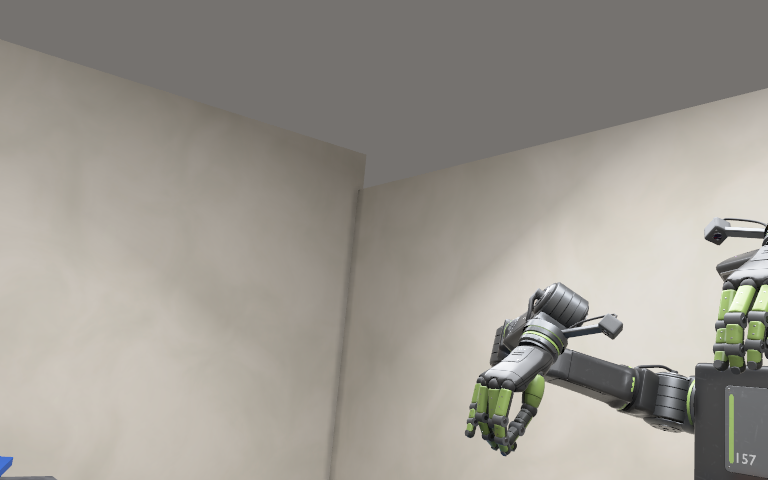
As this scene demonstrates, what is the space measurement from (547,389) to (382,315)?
102.8 cm

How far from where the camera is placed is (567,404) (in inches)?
93.93

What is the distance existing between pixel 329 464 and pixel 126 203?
155.9 cm

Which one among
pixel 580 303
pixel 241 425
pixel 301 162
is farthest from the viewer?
pixel 301 162

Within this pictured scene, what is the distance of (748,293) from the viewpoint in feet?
2.328

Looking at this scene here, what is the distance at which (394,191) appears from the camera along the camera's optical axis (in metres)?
3.398

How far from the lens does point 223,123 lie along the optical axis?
321.8 cm

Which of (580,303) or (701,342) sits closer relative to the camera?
(580,303)

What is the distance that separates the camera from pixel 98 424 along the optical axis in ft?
9.095

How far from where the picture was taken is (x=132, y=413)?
9.369ft

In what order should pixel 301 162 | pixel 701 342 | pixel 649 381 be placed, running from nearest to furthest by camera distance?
1. pixel 649 381
2. pixel 701 342
3. pixel 301 162

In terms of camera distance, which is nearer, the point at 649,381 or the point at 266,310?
the point at 649,381

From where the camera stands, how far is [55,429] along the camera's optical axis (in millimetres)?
2676

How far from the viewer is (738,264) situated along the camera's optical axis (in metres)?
1.237

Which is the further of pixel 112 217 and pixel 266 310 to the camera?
pixel 266 310

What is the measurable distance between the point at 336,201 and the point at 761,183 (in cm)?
204.5

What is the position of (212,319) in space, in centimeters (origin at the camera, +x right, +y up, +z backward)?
(-75.9, -35.2, -310.1)

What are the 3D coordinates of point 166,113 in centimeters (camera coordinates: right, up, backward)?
(-94.9, 55.2, -305.6)

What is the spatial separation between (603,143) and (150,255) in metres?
1.871

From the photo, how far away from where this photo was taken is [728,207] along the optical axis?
2065mm

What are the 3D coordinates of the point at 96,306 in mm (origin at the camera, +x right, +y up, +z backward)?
(-1152, -266, -2807)

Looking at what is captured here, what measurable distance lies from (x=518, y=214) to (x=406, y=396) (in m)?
0.948

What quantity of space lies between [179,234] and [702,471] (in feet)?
7.757
